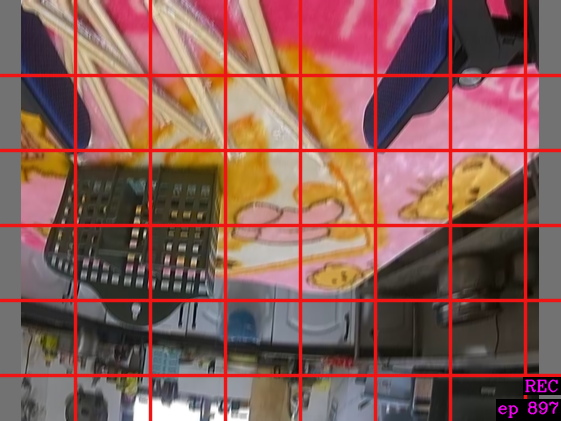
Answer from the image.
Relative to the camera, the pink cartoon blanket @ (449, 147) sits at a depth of 0.28 m.
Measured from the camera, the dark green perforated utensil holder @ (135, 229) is 0.33 m away.
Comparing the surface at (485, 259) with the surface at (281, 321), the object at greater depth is the surface at (281, 321).
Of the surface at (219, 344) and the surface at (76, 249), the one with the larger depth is the surface at (219, 344).
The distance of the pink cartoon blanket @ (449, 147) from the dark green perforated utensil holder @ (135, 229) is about 0.32 m.
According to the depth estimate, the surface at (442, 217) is 0.41 m from the camera.
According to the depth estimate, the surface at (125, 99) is 0.23 m from the camera.
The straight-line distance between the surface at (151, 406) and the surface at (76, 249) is 2.06 m.
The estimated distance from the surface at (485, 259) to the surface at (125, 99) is 1.08 m.
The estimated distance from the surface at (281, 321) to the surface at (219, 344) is 0.32 m.
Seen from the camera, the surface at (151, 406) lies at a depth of 1.81 m.
